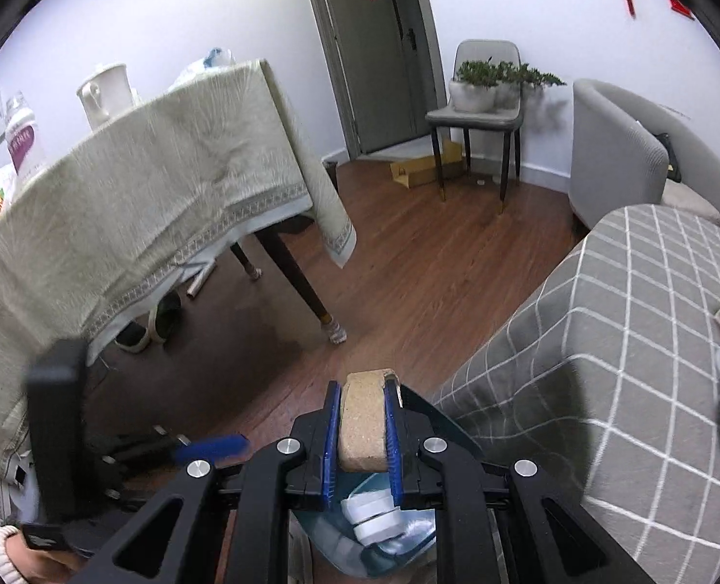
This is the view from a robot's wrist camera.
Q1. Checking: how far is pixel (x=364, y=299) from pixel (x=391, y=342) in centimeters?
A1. 20.3

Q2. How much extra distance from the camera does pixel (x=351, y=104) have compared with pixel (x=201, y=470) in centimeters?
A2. 190.6

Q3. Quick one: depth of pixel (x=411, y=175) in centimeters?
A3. 151.7

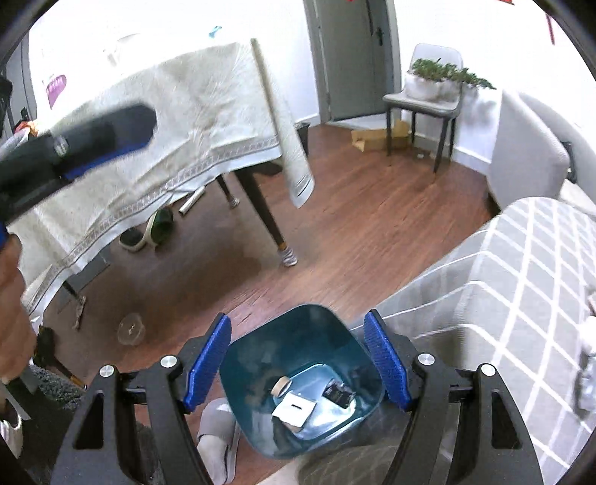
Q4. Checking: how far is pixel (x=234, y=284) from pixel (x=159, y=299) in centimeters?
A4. 34.2

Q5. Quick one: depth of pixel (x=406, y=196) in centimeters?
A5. 104.3

